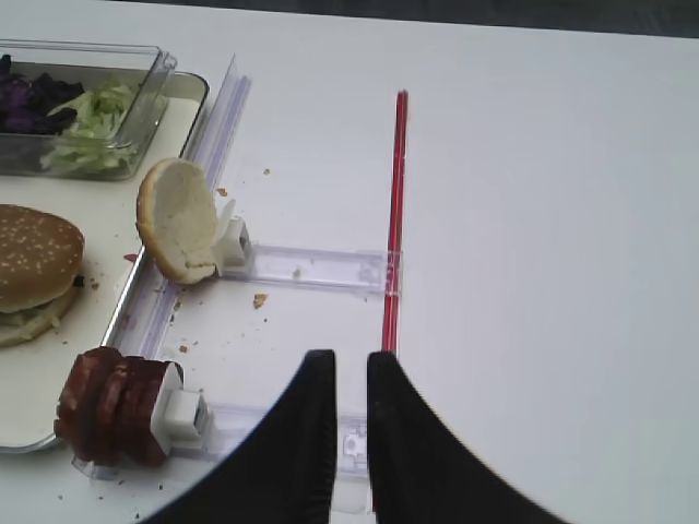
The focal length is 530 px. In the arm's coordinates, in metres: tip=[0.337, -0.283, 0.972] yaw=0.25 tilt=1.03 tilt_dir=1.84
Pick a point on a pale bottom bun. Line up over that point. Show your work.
Pale bottom bun: pixel (13, 335)
Going straight down, the gripper lands: below the image
Gap right in the image ≈ -0.228 m
Gap up in the image ≈ 0.121 m
Image right, in the arm's axes = (cos(yaw), sin(yaw)) = (cos(0.25), sin(0.25)) = (0.969, 0.247)
Image up, in the arm's axes = (-sin(yaw), cos(yaw)) = (-0.247, 0.969)
Move = gap right · image right + gap up · image up = -0.228 · (0.969, 0.247) + 0.121 · (-0.247, 0.969) = (-0.251, 0.061) m
Goal = tip + move = (0.337, -0.283) + (-0.251, 0.061) = (0.086, -0.222) m
Distance to move = √((-0.251)² + 0.061²) = 0.258 m
Lined up before moving (within 0.02 m)? 0.258 ≥ 0.02, so no
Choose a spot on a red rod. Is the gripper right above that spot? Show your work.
Red rod: pixel (399, 169)
Going straight down, the gripper lands: below the image
Gap right in the image ≈ 0.036 m
Gap up in the image ≈ 0.299 m
Image right, in the arm's axes = (cos(yaw), sin(yaw)) = (cos(0.25), sin(0.25)) = (0.969, 0.247)
Image up, in the arm's axes = (-sin(yaw), cos(yaw)) = (-0.247, 0.969)
Move = gap right · image right + gap up · image up = 0.036 · (0.969, 0.247) + 0.299 · (-0.247, 0.969) = (-0.039, 0.299) m
Goal = tip + move = (0.337, -0.283) + (-0.039, 0.299) = (0.298, 0.016) m
Distance to move = √((-0.039)² + 0.299²) = 0.302 m
Lined up (within 0.02 m)? 0.302 ≥ 0.02, so no
